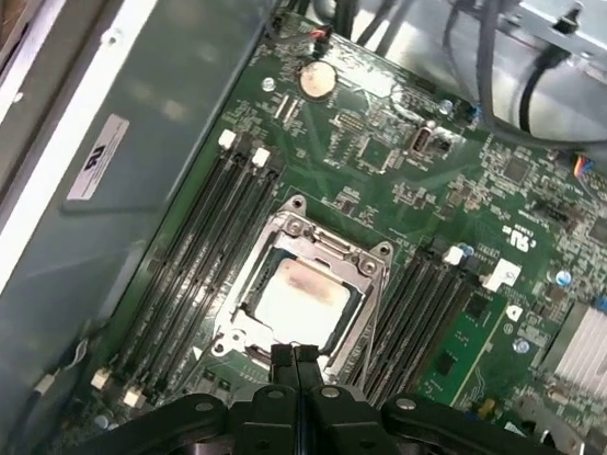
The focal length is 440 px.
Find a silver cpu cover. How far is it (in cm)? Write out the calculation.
Location: (307, 285)
Edges: (242, 267), (362, 330)
Apparent span = sqrt((362 - 242)**2 + (330 - 267)**2) = 136 px
Physical span ~ 7.6 cm
Distance from the camera = focal length * physical span / apparent span = 440 * 7.6 / 136 = 24.6 cm
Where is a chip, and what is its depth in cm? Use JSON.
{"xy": [516, 170], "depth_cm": 24.3}
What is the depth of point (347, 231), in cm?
24.6
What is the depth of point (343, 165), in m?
0.246
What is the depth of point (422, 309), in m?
0.242
